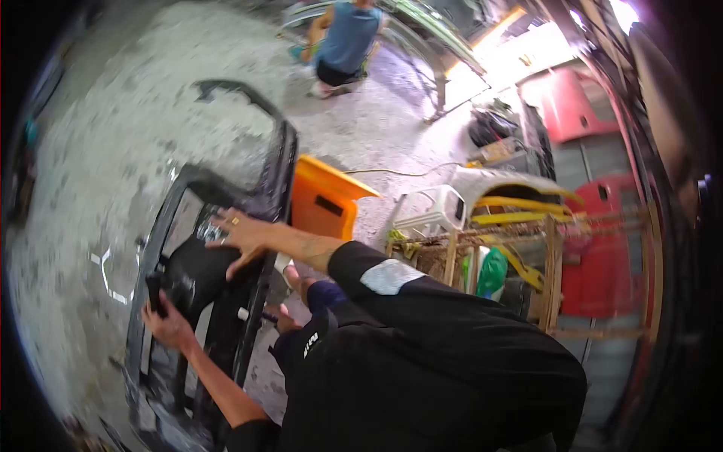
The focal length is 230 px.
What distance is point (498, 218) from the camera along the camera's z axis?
69.96 inches

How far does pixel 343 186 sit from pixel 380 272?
0.670 meters

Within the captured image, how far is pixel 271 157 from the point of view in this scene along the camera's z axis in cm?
56.9

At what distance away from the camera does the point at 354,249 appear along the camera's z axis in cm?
36.9

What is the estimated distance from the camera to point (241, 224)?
1.544ft

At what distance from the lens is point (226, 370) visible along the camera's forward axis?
17.30 inches

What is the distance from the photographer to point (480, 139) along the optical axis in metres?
2.533

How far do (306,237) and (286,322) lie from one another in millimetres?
738

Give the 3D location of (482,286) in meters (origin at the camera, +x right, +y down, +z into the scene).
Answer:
(0.782, 0.329, 1.310)

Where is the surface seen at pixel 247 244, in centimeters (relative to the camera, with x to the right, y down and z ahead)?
(-23.5, 2.0, 44.2)

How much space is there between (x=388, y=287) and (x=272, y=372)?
4.675 ft

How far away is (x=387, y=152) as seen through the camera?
188.6 centimetres

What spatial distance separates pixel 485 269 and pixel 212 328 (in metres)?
1.448

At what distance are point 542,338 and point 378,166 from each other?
174.1cm

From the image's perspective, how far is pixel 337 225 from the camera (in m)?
1.070

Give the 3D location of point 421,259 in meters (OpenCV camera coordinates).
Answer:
(0.502, 0.199, 1.866)

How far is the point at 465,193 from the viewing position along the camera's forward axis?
6.135 ft
